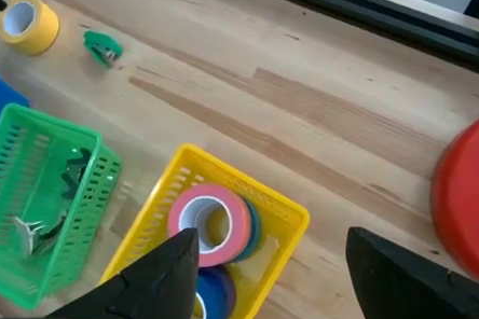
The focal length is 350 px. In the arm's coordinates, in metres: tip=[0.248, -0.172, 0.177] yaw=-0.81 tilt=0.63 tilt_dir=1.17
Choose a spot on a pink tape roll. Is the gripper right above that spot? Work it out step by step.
Pink tape roll: at (208, 197)
Where the gripper would land: (322, 250)
Error right in the image ≈ -0.077 m
Error up in the image ≈ 0.038 m
Image right, in the arm's axes = (cos(yaw), sin(yaw)) = (cos(-0.81), sin(-0.81)) = (0.689, -0.724)
Image up, in the arm's axes = (-sin(yaw), cos(yaw)) = (0.724, 0.689)
Move = error right * image right + error up * image up = -0.077 * (0.689, -0.724) + 0.038 * (0.724, 0.689) = (-0.026, 0.082) m
Target = tip + move = (0.248, -0.172) + (-0.026, 0.082) = (0.222, -0.090) m
Length of the move = sqrt((-0.026)^2 + 0.082^2) = 0.086 m
Lined up (within 0.02 m)? 0.086 >= 0.02, so no
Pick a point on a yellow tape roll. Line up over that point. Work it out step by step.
Yellow tape roll: at (28, 21)
Where the gripper would land: (322, 250)
Error right in the image ≈ -0.313 m
Error up in the image ≈ 0.257 m
Image right, in the arm's axes = (cos(yaw), sin(yaw)) = (cos(-0.81), sin(-0.81)) = (0.689, -0.724)
Image up, in the arm's axes = (-sin(yaw), cos(yaw)) = (0.724, 0.689)
Move = error right * image right + error up * image up = -0.313 * (0.689, -0.724) + 0.257 * (0.724, 0.689) = (-0.030, 0.404) m
Target = tip + move = (0.248, -0.172) + (-0.030, 0.404) = (0.218, 0.232) m
Length of the move = sqrt((-0.030)^2 + 0.404^2) = 0.405 m
Lined up before moving (within 0.02 m)? 0.405 >= 0.02, so no
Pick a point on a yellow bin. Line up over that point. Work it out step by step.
Yellow bin: at (196, 168)
Where the gripper would land: (322, 250)
Error right in the image ≈ -0.097 m
Error up in the image ≈ 0.068 m
Image right, in the arm's axes = (cos(yaw), sin(yaw)) = (cos(-0.81), sin(-0.81)) = (0.689, -0.724)
Image up, in the arm's axes = (-sin(yaw), cos(yaw)) = (0.724, 0.689)
Move = error right * image right + error up * image up = -0.097 * (0.689, -0.724) + 0.068 * (0.724, 0.689) = (-0.018, 0.117) m
Target = tip + move = (0.248, -0.172) + (-0.018, 0.117) = (0.230, -0.055) m
Length of the move = sqrt((-0.018)^2 + 0.117^2) = 0.118 m
Lined up before moving (within 0.02 m)? 0.118 >= 0.02, so no
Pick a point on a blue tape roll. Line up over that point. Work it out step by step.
Blue tape roll: at (210, 290)
Where the gripper would land: (322, 250)
Error right in the image ≈ -0.075 m
Error up in the image ≈ -0.028 m
Image right, in the arm's axes = (cos(yaw), sin(yaw)) = (cos(-0.81), sin(-0.81)) = (0.689, -0.724)
Image up, in the arm's axes = (-sin(yaw), cos(yaw)) = (0.724, 0.689)
Move = error right * image right + error up * image up = -0.075 * (0.689, -0.724) + (-0.028) * (0.724, 0.689) = (-0.072, 0.035) m
Target = tip + move = (0.248, -0.172) + (-0.072, 0.035) = (0.176, -0.137) m
Length of the move = sqrt((-0.072)^2 + 0.035^2) = 0.080 m
Lined up before moving (within 0.02 m)? 0.080 >= 0.02, so no
